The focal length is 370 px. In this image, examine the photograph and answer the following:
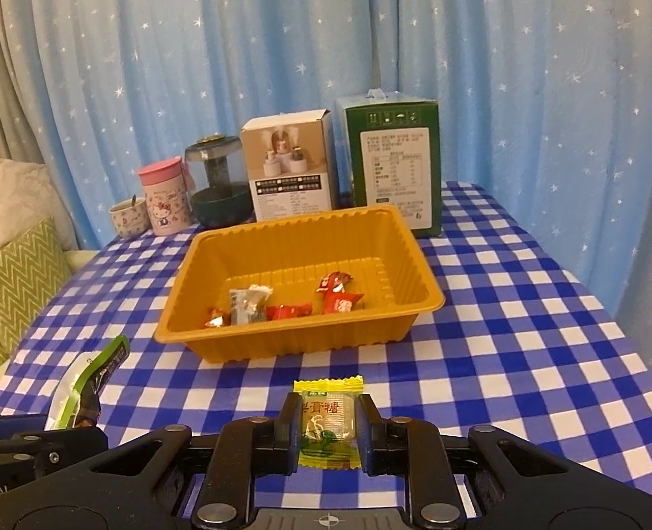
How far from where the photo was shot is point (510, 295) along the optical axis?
16.43 inches

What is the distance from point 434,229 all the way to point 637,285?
28.68 inches

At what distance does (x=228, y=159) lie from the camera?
0.66m

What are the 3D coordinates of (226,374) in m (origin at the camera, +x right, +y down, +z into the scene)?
(-0.100, 0.109, 0.364)

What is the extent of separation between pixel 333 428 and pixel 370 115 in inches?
17.24

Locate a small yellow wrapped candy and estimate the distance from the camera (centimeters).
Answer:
[328,423], 12.7 centimeters

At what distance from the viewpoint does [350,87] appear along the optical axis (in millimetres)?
707

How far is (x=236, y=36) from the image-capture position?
0.77 metres

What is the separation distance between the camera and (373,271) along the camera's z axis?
0.48 meters

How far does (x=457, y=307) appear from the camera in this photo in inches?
16.28

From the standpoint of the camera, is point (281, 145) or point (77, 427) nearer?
point (77, 427)

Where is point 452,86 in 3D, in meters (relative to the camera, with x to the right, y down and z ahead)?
(0.251, -0.367, 0.681)

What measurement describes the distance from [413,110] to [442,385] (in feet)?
1.15

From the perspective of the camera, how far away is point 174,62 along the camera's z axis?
0.84 m

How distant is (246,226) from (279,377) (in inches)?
8.77

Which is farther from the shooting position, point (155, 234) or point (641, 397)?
point (155, 234)

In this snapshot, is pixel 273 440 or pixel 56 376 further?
pixel 56 376

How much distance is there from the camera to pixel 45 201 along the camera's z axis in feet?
3.71
